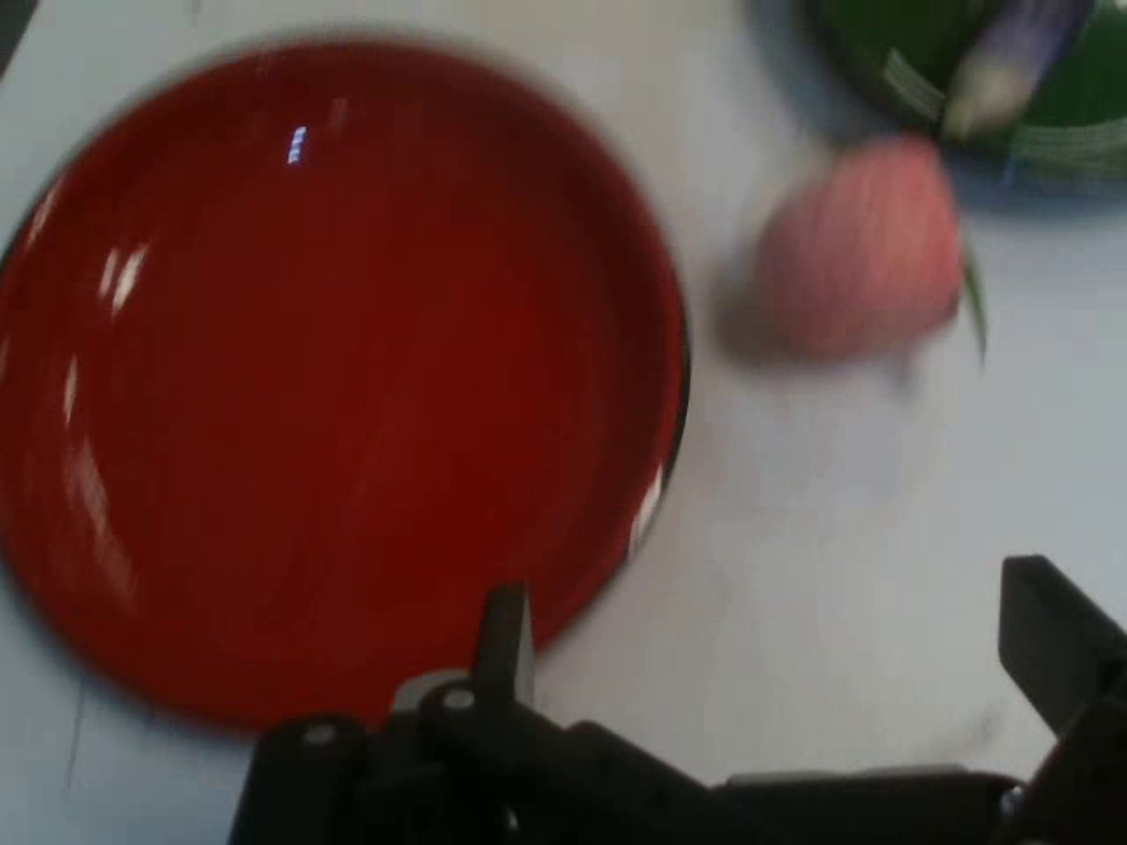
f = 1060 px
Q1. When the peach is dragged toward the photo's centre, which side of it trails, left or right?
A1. right

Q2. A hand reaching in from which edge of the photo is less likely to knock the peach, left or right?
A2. left

